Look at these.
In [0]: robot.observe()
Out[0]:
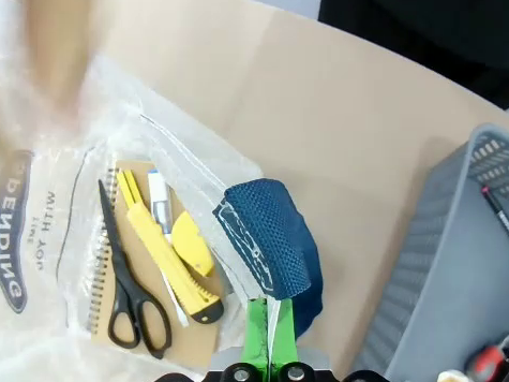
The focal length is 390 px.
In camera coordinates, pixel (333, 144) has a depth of 14.8 in.
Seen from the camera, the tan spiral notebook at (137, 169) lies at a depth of 13.6 in.
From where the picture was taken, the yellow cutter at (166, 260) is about 12.9 in away.
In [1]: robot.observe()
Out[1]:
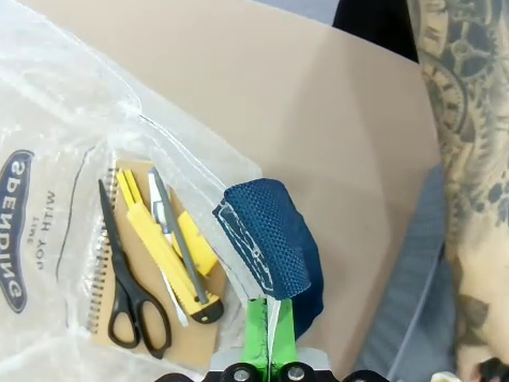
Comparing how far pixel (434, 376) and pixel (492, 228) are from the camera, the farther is pixel (434, 376).
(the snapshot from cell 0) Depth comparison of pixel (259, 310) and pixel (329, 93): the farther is pixel (329, 93).
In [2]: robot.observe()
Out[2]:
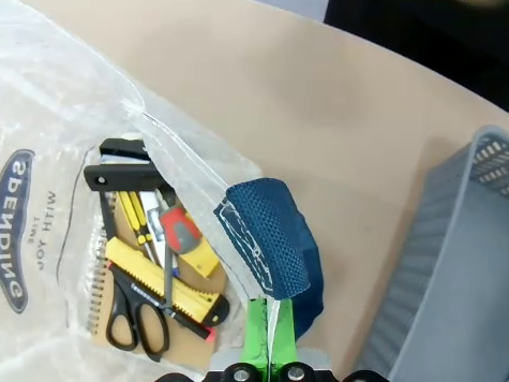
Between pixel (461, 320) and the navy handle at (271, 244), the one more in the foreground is the navy handle at (271, 244).
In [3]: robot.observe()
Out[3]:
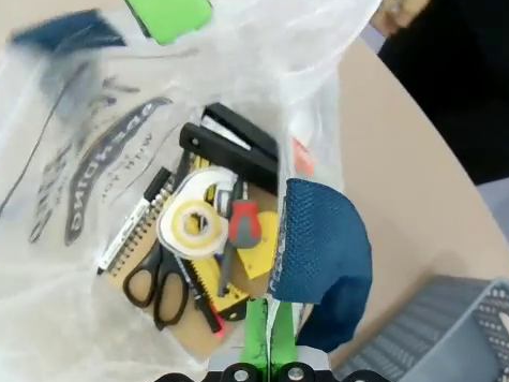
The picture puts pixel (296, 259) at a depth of 4.8 in.
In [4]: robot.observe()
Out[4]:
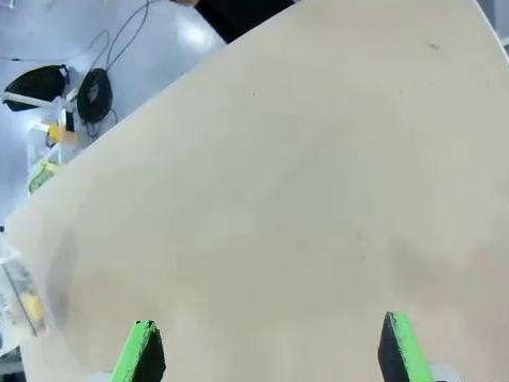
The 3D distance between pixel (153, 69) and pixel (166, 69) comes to 3.9 in.
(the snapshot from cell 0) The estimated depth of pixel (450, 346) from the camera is 12.6 in.
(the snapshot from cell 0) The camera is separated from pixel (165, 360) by 13.5 in.
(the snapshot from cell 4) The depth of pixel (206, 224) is 19.1 in.
